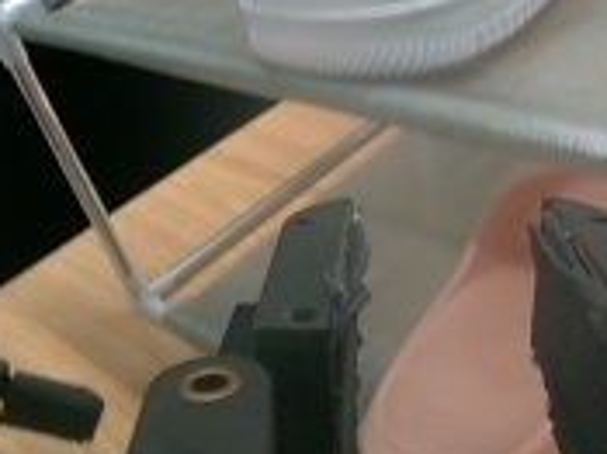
Give the depth of pixel (22, 154) relative to the camera. Measure in inches. -> about 50.6 inches
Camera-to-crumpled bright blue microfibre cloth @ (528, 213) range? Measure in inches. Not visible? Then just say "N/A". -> N/A
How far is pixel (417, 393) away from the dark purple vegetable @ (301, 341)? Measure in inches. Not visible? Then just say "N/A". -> N/A
Pixel (549, 445) is how far from pixel (407, 161)? Measure in inches. -> about 10.6 inches
How far away from the viewer does the pink foam slippers @ (487, 382) sit? Measure in inches. Not visible? Then just say "N/A". -> about 11.9 inches
